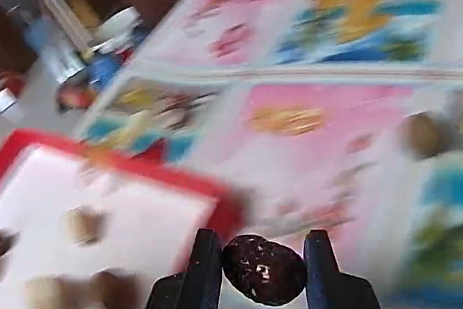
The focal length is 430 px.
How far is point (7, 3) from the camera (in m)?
3.566
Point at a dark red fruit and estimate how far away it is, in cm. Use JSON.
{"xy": [265, 271], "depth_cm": 11.5}
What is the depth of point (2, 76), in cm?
323.5
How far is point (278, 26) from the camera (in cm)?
36.0
